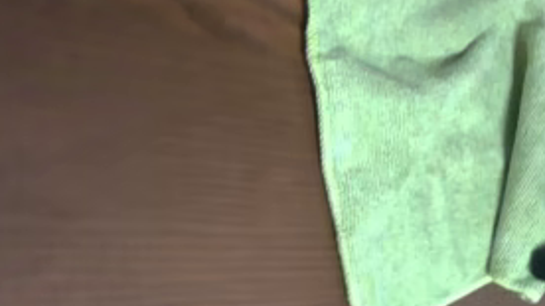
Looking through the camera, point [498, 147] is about 0.380 meters away.
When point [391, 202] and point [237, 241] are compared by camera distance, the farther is point [391, 202].
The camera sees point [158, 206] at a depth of 0.263 meters.
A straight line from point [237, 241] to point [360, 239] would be 0.067 meters long.
